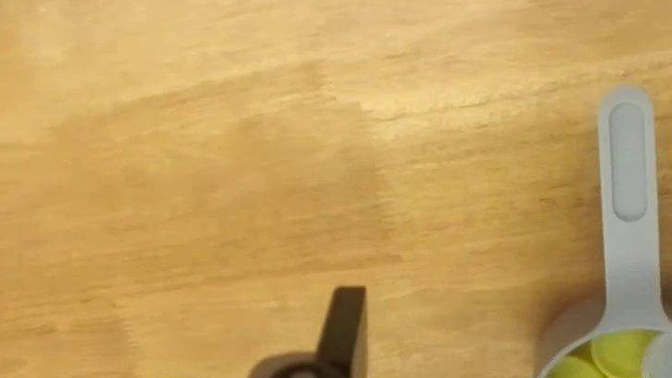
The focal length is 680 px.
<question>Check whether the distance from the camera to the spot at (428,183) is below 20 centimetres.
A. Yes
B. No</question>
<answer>B</answer>
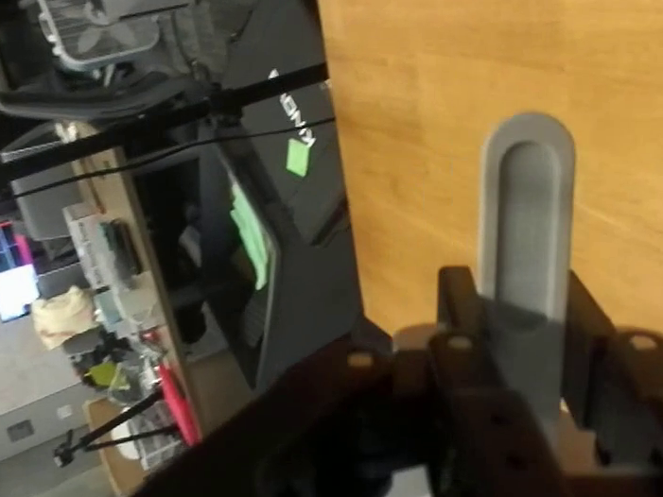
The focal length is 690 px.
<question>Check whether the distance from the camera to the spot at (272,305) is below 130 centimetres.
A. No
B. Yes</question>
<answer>A</answer>
